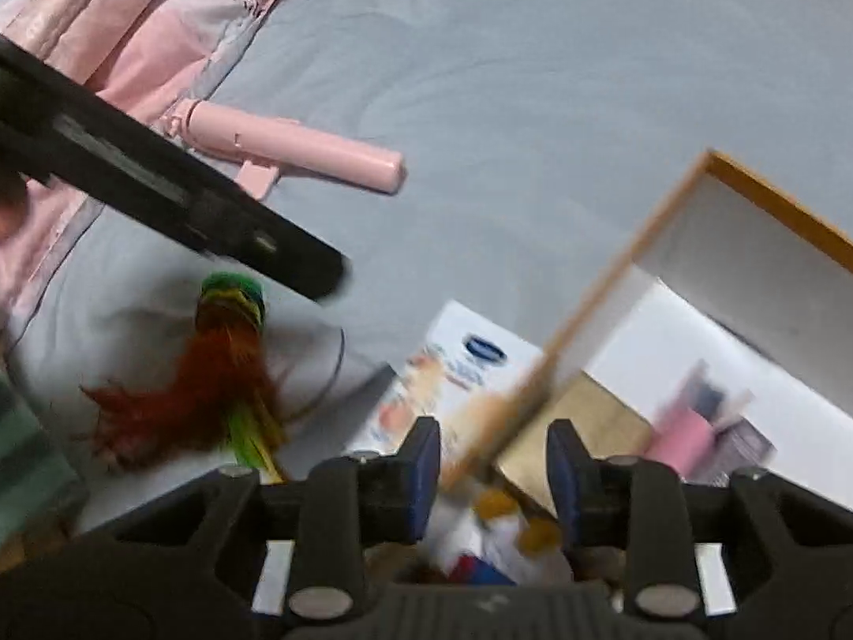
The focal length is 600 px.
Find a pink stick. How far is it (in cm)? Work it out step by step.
Pixel: (293, 147)
Edges: (290, 170), (300, 123)
Apparent span = √((300 − 290)² + (170 − 123)²) = 48 px
Physical span ≈ 3.5 cm
Distance from the camera = focal length × physical span ÷ apparent span = 600 × 3.5 ÷ 48 = 43.8 cm
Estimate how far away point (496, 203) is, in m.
0.44
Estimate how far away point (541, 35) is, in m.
0.56
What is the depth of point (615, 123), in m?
0.50
